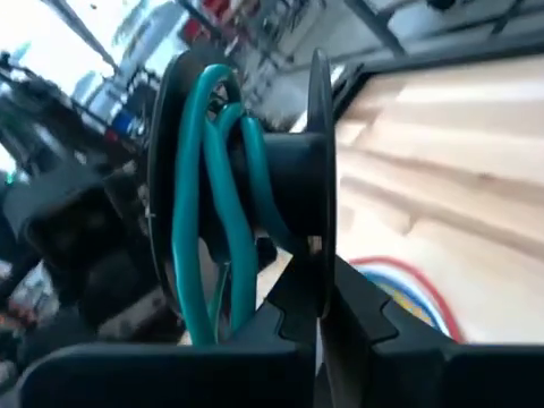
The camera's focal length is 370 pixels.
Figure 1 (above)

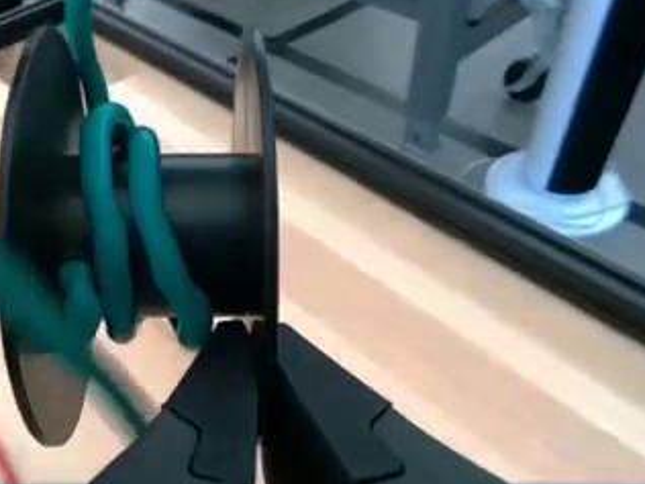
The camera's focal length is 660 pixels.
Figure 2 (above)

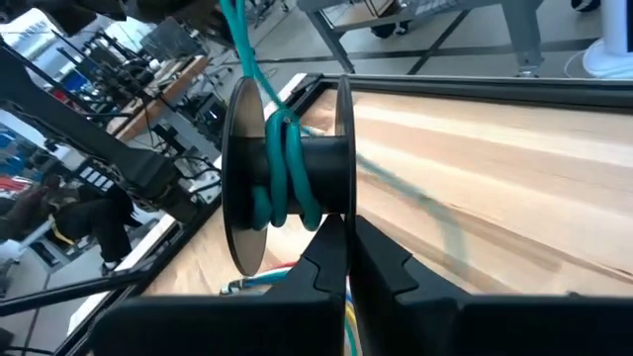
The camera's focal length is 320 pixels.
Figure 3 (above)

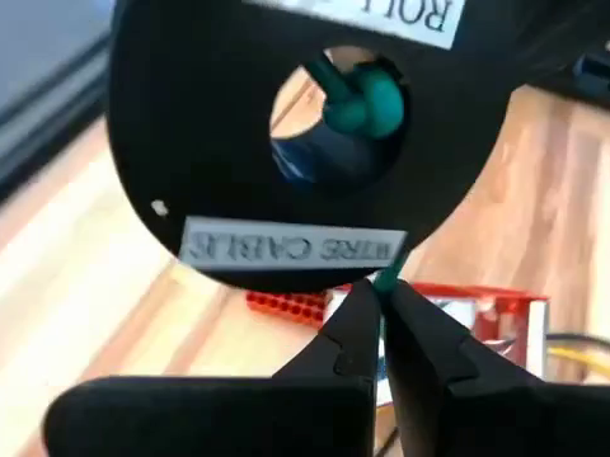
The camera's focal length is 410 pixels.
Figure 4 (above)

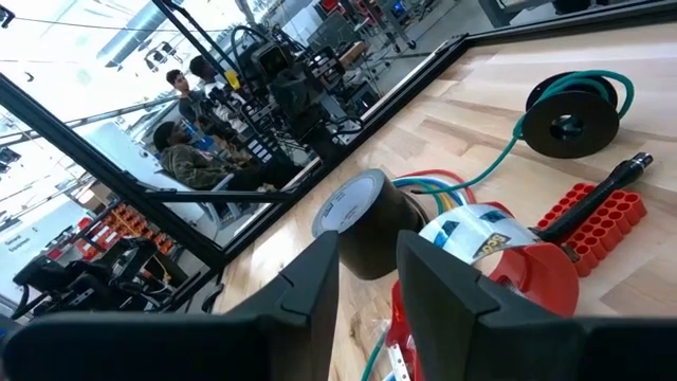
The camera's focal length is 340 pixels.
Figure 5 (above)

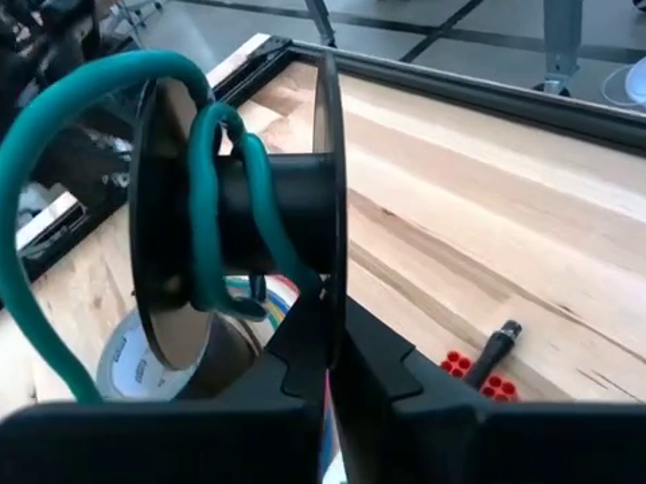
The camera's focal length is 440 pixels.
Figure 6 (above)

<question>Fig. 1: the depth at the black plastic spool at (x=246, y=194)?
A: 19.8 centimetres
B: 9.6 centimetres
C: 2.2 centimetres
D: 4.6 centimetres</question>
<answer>B</answer>
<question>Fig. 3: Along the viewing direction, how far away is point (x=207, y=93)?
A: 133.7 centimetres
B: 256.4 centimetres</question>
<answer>B</answer>
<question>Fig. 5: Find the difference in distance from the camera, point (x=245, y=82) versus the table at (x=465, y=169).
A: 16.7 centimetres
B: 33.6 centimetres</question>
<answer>A</answer>
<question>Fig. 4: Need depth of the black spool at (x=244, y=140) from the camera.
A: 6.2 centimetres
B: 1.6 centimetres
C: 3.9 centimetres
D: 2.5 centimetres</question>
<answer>A</answer>
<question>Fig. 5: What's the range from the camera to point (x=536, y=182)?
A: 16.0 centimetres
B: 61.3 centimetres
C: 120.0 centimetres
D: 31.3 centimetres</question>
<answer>D</answer>
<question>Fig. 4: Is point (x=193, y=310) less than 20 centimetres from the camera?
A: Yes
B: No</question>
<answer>B</answer>
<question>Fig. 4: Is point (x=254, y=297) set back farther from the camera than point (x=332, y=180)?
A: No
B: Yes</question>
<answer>B</answer>
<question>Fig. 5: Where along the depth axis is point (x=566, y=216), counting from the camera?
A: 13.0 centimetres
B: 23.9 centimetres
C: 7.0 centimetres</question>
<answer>B</answer>
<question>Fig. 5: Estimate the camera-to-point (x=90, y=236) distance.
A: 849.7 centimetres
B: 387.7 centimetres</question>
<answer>B</answer>
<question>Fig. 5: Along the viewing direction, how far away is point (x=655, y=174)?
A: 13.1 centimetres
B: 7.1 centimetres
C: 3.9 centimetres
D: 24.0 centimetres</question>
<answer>D</answer>
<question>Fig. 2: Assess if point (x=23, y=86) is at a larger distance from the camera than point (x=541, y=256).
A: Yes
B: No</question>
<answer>B</answer>
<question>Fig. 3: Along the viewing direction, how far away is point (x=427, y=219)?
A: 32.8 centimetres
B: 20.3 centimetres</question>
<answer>A</answer>
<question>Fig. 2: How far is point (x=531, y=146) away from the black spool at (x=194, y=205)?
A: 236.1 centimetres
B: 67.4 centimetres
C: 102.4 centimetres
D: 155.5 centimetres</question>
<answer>D</answer>
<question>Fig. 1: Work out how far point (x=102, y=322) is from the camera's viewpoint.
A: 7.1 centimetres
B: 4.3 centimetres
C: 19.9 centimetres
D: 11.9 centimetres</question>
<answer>C</answer>
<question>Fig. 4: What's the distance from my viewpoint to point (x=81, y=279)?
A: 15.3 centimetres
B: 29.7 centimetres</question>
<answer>B</answer>
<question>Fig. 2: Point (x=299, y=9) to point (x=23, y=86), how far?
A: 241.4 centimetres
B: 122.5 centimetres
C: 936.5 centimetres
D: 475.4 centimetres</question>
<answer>A</answer>
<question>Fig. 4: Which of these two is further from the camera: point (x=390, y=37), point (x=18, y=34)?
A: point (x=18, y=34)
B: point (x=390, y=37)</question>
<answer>A</answer>
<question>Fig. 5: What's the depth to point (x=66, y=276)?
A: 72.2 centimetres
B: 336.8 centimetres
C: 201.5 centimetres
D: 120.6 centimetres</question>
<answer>A</answer>
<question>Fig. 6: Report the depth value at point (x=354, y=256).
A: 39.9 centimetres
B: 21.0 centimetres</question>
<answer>A</answer>
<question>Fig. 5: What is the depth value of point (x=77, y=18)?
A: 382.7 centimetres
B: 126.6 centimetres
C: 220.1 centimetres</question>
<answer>A</answer>
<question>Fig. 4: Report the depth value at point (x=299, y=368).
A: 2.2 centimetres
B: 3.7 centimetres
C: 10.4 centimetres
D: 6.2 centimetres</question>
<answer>D</answer>
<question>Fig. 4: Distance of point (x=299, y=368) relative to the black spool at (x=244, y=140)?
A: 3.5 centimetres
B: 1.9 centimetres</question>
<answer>A</answer>
